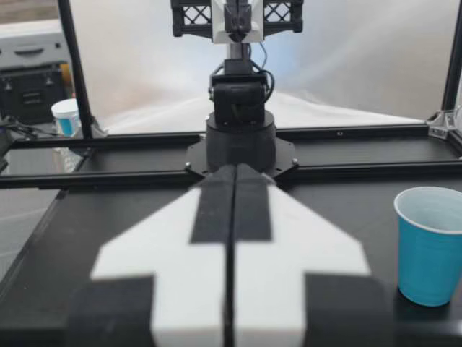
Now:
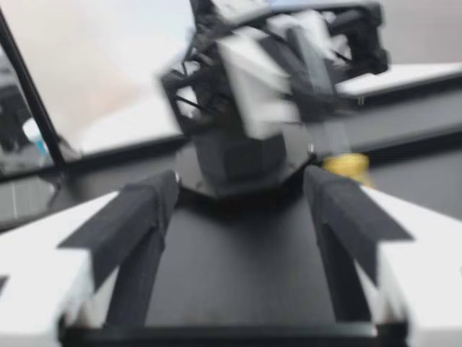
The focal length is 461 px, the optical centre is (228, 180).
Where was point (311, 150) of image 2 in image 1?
[295, 162]
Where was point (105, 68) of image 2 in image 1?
[140, 68]
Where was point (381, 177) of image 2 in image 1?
[345, 191]
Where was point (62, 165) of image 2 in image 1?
[88, 140]
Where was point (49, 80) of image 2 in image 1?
[94, 70]
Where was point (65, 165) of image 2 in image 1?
[91, 141]
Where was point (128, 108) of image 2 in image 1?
[152, 104]
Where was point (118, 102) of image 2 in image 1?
[145, 98]
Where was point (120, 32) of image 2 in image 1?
[159, 42]
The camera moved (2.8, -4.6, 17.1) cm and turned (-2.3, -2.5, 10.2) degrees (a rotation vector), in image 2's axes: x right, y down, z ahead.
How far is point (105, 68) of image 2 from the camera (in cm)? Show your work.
Same point in image 1: (140, 68)
Lens distortion: small
With the camera's turn undone = (140, 68) rotated by (2.3, 2.5, -10.2) degrees = (140, 65)
Disparity in x = 140 - 105 = 35 px
Pixels from centre = 140 - 228 = -88 px
Depth = (focal length · move right - pixels from centre · move ahead) / disparity = (461 · 2.8 - (-88) · 17.1) / 35 = (1290.8 - (-1504.8)) / 35 = 2795.6 / 35 = 79.9 cm
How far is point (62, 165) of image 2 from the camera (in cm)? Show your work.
Same point in image 1: (88, 140)
Lens distortion: small
With the camera's turn undone = (88, 140) rotated by (2.3, 2.5, -10.2) degrees = (103, 145)
Disparity in x = 103 - 62 = 41 px
Pixels from centre = 103 - 228 = -125 px
Depth = (focal length · move right - pixels from centre · move ahead) / disparity = (461 · 2.8 - (-125) · 17.1) / 41 = (1290.8 - (-2137.5)) / 41 = 3428.3 / 41 = 83.6 cm
